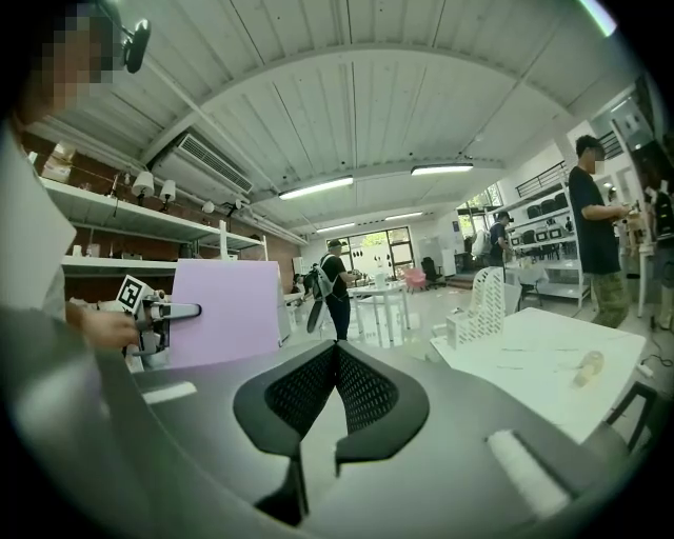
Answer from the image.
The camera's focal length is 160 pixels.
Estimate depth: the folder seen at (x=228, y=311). About 0.29 m.
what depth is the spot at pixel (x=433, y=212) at Close to 4.83 m.
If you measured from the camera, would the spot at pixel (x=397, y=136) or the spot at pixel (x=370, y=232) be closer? The spot at pixel (x=397, y=136).
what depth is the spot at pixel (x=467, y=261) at 5.02 m or so.
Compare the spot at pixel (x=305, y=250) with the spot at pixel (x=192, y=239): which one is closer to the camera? The spot at pixel (x=192, y=239), I think.
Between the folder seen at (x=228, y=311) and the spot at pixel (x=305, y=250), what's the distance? The distance is about 5.07 m.
